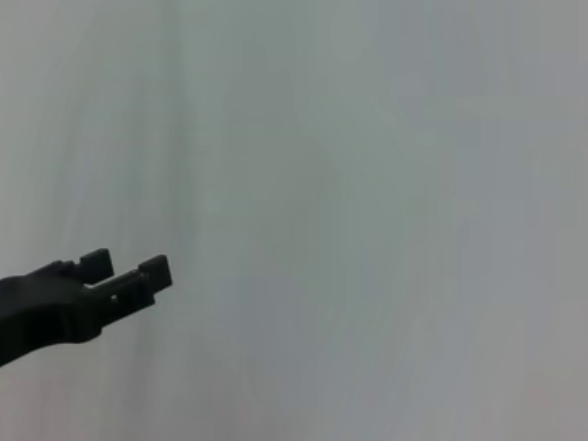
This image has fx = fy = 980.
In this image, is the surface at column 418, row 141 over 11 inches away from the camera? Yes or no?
Yes
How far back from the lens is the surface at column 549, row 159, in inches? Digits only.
13.3
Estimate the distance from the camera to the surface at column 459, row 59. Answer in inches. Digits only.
14.9
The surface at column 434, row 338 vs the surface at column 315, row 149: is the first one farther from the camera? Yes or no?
No
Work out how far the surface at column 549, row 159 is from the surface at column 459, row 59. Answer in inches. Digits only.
2.4
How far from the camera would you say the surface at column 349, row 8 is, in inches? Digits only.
17.2
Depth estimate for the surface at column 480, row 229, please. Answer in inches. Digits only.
14.2
